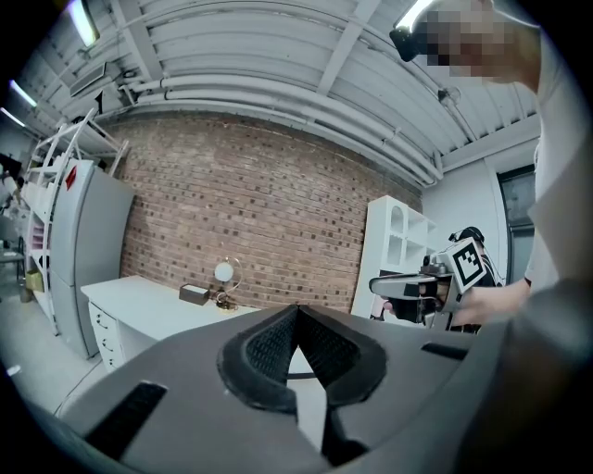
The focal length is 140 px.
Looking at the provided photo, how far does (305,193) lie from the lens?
1.260 m

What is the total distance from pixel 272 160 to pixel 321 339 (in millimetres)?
1398

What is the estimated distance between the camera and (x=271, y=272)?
3.723ft

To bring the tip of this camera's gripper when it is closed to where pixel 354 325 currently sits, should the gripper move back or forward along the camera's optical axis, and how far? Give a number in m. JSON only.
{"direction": "back", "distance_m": 0.041}

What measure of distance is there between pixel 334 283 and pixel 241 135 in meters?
1.715

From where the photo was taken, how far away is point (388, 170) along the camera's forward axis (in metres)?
1.616

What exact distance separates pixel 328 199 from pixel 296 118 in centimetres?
87.5

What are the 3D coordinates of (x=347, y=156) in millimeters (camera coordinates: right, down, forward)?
(586, -926, 1439)

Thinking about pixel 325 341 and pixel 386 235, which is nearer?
pixel 325 341

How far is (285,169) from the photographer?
4.042 ft

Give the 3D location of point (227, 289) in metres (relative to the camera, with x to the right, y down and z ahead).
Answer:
(-0.570, 0.432, 1.033)

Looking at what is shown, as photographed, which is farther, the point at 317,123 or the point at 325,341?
the point at 317,123

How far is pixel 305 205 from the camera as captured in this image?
125.1cm

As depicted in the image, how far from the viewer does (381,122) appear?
1.125 metres

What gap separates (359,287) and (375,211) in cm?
75.0

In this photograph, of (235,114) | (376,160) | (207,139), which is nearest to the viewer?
(207,139)

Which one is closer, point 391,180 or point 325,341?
point 325,341

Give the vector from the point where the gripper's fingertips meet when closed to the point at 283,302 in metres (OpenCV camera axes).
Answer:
(-0.123, 0.516, 1.028)

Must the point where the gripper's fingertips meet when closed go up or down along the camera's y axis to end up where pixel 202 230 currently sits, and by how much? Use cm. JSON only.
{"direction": "up", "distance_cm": 10.0}

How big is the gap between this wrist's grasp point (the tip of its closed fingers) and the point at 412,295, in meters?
0.182

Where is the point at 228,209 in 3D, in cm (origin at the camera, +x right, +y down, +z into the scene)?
(-57.3, -22.5, 108.3)

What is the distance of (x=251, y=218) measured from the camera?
1.126 m

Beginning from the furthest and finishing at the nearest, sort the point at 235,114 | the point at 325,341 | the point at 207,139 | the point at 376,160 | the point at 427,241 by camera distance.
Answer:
the point at 376,160 > the point at 427,241 > the point at 235,114 > the point at 207,139 > the point at 325,341

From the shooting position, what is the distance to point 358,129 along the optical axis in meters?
1.145

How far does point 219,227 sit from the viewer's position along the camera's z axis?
1.055m

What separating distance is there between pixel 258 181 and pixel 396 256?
1.415 m

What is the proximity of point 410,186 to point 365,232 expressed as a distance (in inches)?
51.37
